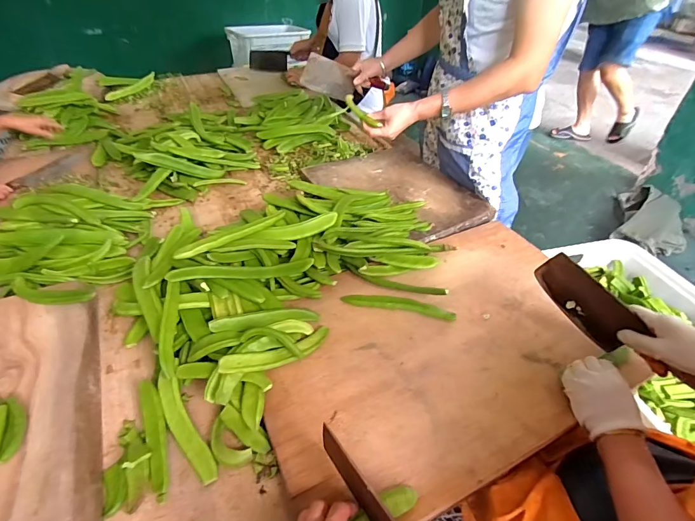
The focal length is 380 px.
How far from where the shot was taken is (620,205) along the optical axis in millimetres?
2190

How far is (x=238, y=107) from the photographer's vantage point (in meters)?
1.510

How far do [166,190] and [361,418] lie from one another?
80.1 centimetres

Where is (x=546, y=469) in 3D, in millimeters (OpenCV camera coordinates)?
(306, 322, 582)

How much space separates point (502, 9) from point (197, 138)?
856 millimetres

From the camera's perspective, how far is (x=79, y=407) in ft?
1.776

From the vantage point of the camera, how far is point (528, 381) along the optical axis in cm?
59.5

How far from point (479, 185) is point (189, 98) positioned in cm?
129.2

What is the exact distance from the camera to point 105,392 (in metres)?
0.596

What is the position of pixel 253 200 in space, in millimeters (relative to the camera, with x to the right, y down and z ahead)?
(-250, -159, 1005)

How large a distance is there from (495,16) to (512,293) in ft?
1.832

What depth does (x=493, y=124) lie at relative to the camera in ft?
2.867

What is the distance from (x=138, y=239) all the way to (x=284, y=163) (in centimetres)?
47.6

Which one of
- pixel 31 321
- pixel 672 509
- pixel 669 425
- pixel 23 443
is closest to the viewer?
pixel 672 509

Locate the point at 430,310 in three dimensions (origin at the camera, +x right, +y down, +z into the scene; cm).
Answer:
(15.1, 9.1, 68.7)

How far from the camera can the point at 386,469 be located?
493 mm

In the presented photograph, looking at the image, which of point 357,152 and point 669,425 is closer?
point 669,425

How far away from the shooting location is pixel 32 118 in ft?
3.792

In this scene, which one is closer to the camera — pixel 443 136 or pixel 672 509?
pixel 672 509

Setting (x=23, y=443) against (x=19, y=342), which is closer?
(x=23, y=443)

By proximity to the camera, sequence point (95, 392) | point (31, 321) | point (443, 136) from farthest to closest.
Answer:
point (443, 136) > point (31, 321) > point (95, 392)

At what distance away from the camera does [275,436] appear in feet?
1.722

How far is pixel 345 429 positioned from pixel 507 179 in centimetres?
72.7
